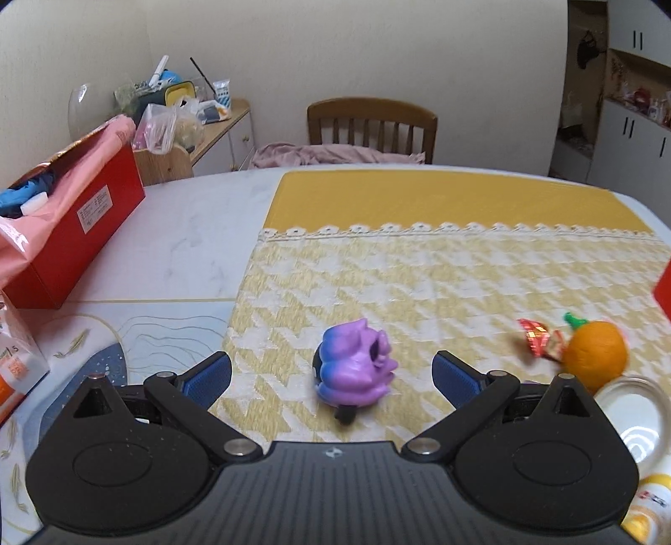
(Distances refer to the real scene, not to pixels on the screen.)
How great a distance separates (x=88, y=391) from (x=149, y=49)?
3.913 feet

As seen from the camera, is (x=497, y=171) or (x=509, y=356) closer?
(x=509, y=356)

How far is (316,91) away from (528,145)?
90.6cm

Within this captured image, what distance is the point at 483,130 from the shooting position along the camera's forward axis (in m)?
1.036

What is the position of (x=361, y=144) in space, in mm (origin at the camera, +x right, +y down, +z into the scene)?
(101, -481, 1047)

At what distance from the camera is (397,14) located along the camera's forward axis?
75.9 cm

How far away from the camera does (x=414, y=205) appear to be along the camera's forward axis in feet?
1.249

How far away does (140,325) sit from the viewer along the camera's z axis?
0.821 feet

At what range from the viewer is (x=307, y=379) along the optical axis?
8.11 inches

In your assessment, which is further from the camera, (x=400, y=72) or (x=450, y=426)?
(x=400, y=72)

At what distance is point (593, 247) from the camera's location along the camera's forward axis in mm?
310

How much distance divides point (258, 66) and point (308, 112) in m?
0.248

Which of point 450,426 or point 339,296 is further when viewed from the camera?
point 339,296

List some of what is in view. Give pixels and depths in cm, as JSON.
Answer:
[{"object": "yellow-and-white houndstooth cloth", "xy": [420, 273], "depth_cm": 28.3}, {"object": "desk", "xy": [189, 235], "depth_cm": 35.9}]

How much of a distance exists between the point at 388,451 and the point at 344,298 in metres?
0.206

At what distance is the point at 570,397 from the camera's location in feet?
0.226

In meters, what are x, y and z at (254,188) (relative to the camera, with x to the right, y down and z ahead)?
(-0.116, -0.135, 0.444)

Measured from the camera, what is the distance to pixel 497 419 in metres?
0.072
